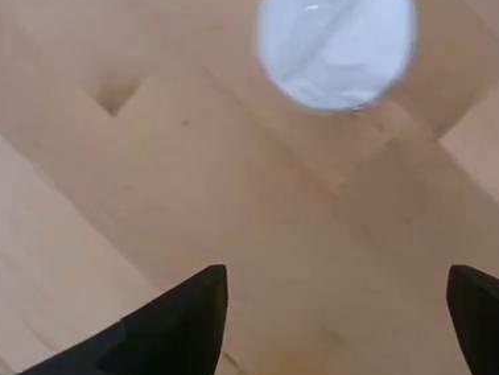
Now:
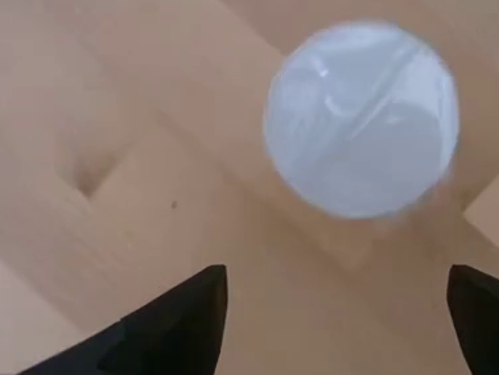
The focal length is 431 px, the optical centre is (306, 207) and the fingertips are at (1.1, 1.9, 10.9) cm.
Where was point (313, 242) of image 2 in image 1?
[303, 162]
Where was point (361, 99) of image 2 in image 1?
[331, 10]
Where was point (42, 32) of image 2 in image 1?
out of view
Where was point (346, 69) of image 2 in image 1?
out of view
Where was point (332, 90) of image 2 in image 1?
[308, 3]
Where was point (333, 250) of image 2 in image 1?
[320, 172]
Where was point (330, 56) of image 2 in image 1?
out of view
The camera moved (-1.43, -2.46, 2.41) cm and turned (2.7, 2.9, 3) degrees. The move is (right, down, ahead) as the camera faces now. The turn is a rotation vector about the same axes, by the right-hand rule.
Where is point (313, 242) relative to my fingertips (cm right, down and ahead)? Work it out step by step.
Match in image 1: (303, 162)
Lens distortion: small
Corrected for the turn = (303, 162) rotated by (-2.7, -2.9, -3) degrees = (279, 183)
Disparity in y = 183 - 242 = -59 px
Pixels from centre = 183 - 207 = -24 px
Depth = (focal length · move down - pixels from centre · move ahead) / disparity = (431 · (-2.46) - (-24) · 2.41) / (-59) = (-1060.26 - (-57.84)) / (-59) = -1002.42 / (-59) = 17.0 cm
Right of the camera = (x - centre x) · depth / focal length = (313 - 306) · 17.0 / 431 = 0.3 cm
Down from the camera = (y - centre y) · depth / focal length = (242 - 207) · 17.0 / 431 = 1.4 cm
Offset = (right, down, depth) - fingertips = (0.3, 1.4, 17.0) - (1.1, 1.9, 10.9) = (-0.8, -0.5, 6.1) cm
Between the fingers? no
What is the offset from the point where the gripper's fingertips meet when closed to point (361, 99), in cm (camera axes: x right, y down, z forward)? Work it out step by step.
Match in image 1: (331, 10)
Lens distortion: small
Corrected for the turn = (331, 10) rotated by (-2.7, -2.9, -3) degrees = (299, 34)
Disparity in y = 34 - 99 = -65 px
Pixels from centre = 34 - 207 = -173 px
Depth = (focal length · move down - pixels from centre · move ahead) / disparity = (431 · (-2.46) - (-173) · 2.41) / (-65) = (-1060.26 - (-416.93)) / (-65) = -643.33 / (-65) = 9.9 cm
Right of the camera = (x - centre x) · depth / focal length = (361 - 306) · 9.9 / 431 = 1.3 cm
Down from the camera = (y - centre y) · depth / focal length = (99 - 207) · 9.9 / 431 = -2.5 cm
Offset = (right, down, depth) - fingertips = (1.3, -2.5, 9.9) - (1.1, 1.9, 10.9) = (0.2, -4.4, -1.0) cm
Between the fingers? no
